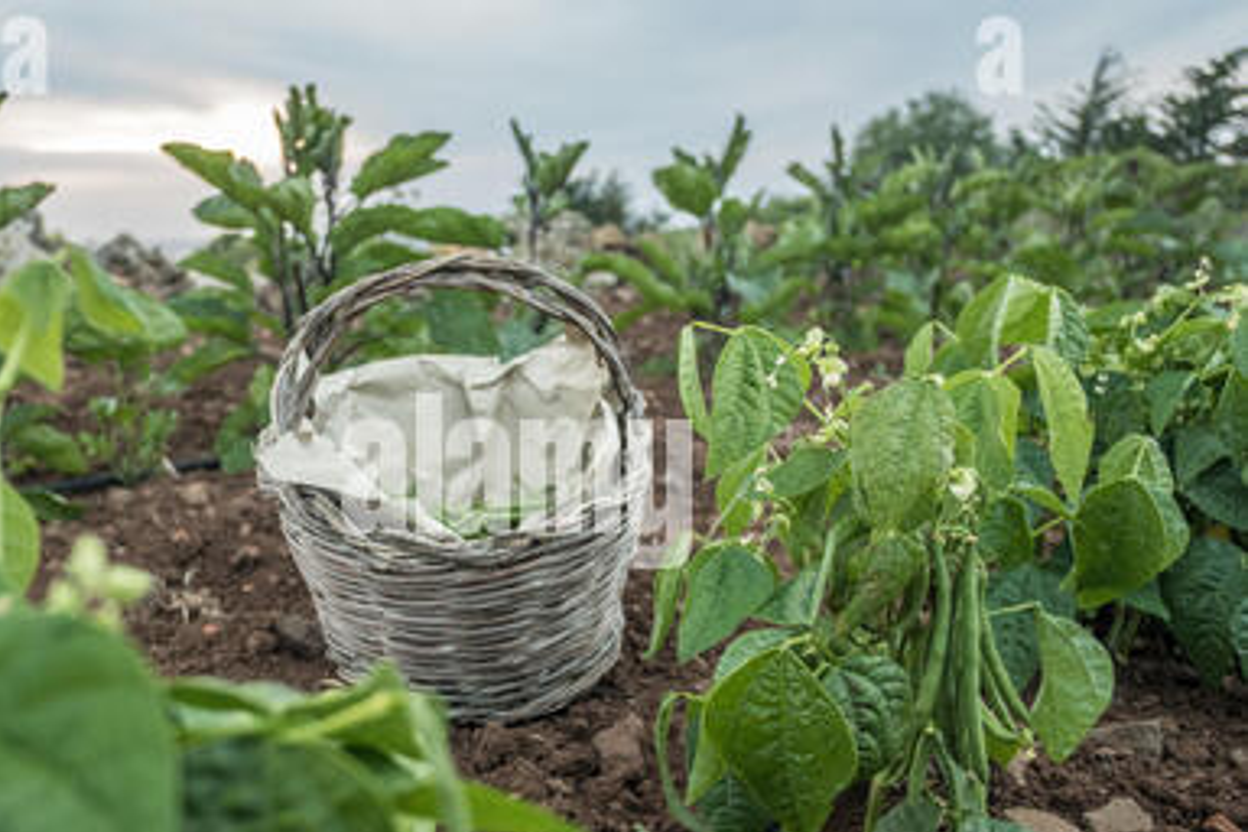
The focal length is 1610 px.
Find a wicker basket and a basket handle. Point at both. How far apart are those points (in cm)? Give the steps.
Wicker basket: at (472, 586), depth: about 126.6 cm
Basket handle: at (443, 277), depth: about 131.7 cm
Difference in the image plane: about 25.2 cm
Depth difference = 131.7 - 126.6 = 5.1 cm
Total distance = sqrt(difference in the image plane^2 + depth difference^2) = sqrt(25.2^2 + 5.1^2) = 25.7 cm
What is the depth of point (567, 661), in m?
1.36
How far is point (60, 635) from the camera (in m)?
0.60
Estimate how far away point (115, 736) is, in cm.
59.7
